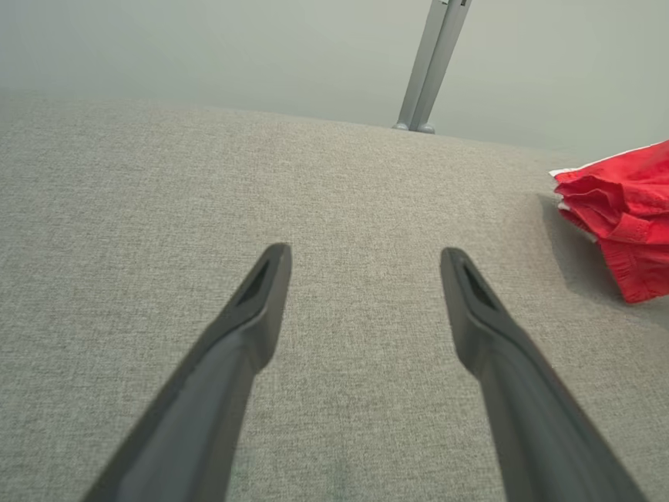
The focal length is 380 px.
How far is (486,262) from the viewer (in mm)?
288

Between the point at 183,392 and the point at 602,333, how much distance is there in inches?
11.48

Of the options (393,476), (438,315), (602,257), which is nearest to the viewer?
(393,476)

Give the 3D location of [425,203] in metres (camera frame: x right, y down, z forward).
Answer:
(0.083, -0.044, 0.334)

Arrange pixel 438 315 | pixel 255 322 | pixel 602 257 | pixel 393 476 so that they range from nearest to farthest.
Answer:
pixel 255 322, pixel 393 476, pixel 438 315, pixel 602 257

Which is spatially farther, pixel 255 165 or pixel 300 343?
pixel 255 165

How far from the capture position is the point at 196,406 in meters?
0.067

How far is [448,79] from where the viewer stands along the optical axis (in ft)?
2.388

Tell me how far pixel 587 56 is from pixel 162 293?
923mm

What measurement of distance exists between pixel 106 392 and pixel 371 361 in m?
0.133

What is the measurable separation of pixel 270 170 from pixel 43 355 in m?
0.205

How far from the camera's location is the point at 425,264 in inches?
10.87

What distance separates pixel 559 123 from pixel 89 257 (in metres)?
0.956

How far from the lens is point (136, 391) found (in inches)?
7.26

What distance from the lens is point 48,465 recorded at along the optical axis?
15.9cm

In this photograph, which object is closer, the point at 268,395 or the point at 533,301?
the point at 268,395

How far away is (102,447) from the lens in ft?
0.547

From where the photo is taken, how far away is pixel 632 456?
0.668ft

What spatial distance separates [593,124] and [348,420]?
0.976 meters

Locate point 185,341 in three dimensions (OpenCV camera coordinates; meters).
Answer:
(-0.079, 0.048, 0.205)

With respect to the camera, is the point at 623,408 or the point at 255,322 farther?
the point at 623,408

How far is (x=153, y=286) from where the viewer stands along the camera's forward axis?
0.735 ft

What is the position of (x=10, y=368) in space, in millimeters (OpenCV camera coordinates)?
(-154, 56, 180)
